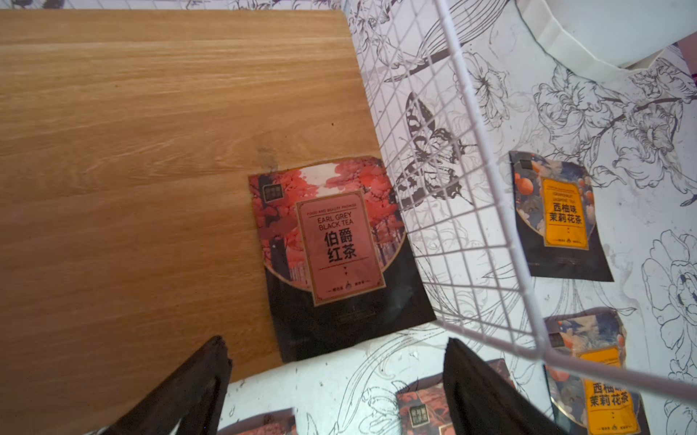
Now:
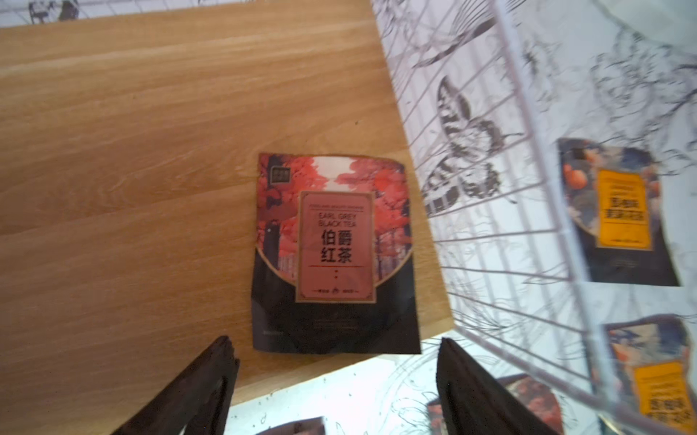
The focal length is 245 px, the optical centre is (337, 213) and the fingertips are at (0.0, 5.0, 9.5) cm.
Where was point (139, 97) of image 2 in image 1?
[121, 86]
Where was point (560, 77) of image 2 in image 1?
[509, 100]
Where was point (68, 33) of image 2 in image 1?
[52, 21]
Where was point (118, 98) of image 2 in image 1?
[100, 85]
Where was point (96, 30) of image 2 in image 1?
[81, 20]
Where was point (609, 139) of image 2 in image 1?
[551, 154]
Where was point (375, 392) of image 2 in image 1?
[346, 382]
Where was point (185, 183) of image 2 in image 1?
[164, 170]
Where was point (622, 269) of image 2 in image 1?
[565, 266]
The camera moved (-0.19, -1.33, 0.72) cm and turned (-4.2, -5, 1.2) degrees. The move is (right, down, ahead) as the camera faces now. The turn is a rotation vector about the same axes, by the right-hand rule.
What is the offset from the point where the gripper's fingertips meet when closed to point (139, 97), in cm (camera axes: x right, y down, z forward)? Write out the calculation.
Same point in image 1: (121, 86)
Lens distortion: small
Corrected for the turn = (121, 86) rotated by (4.2, 5, -1.2) degrees = (146, 77)
Disparity in y = 77 - 97 = -20 px
Pixels from centre = 77 - 213 = -136 px
Depth = (focal length × move down - pixels from centre × move ahead) / disparity = (245 × (-1.33) - (-136) × 0.72) / (-20) = (-325.85 - (-97.92)) / (-20) = -227.93 / (-20) = 11.4 cm
Right of the camera ≈ -9.2 cm
Down from the camera ≈ -5.1 cm
From the fingertips = (right, down, depth) - fingertips = (-9.2, -5.1, 11.4) - (0.0, 5.0, 9.5) = (-9.2, -10.1, 1.9) cm
Between the fingers? no
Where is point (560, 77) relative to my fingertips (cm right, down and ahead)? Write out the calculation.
Same point in image 1: (509, 100)
Lens distortion: small
Corrected for the turn = (509, 100) rotated by (4.2, 5, -1.2) degrees = (548, 64)
Disparity in y = 64 - 77 = -13 px
Pixels from centre = 64 - 213 = -149 px
Depth = (focal length × move down - pixels from centre × move ahead) / disparity = (245 × (-1.33) - (-149) × 0.72) / (-13) = (-325.85 - (-107.28)) / (-13) = -218.57 / (-13) = 16.8 cm
Right of the camera ≈ 15.4 cm
Down from the camera ≈ -8.8 cm
From the fingertips = (right, down, depth) - fingertips = (15.4, -8.8, 16.8) - (0.0, 5.0, 9.5) = (15.4, -13.8, 7.3) cm
Between the fingers? no
